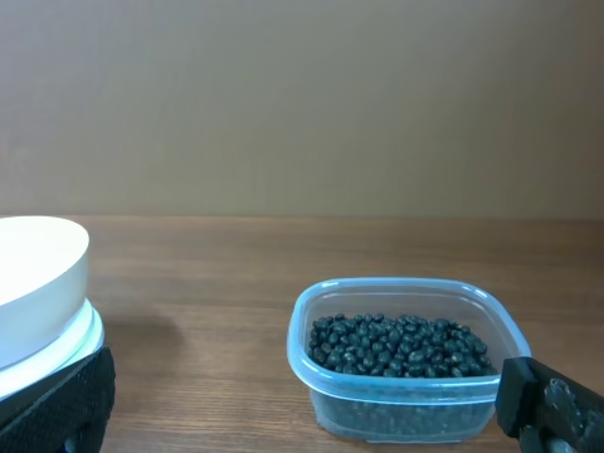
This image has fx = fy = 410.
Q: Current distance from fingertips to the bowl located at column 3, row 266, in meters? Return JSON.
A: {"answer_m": 0.411}
